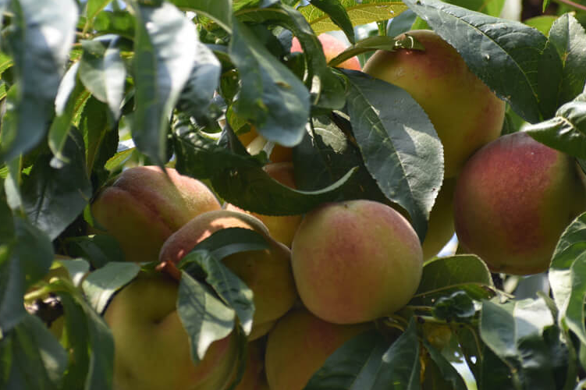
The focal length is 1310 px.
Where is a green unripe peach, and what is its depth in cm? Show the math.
Pixel: (443, 94)
Endpoints: (399, 37), (485, 143)
Apparent size = sqrt((485 - 399)^2 + (143 - 37)^2) = 136 px
Physical size: about 7.3 cm
Depth = focal length * physical size / apparent size = 1310 * 7.3 / 136 = 70.3 cm
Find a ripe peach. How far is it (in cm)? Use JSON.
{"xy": [161, 354], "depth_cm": 61.1}
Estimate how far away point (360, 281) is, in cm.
62.3
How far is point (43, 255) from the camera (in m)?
0.55
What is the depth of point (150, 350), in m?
0.61
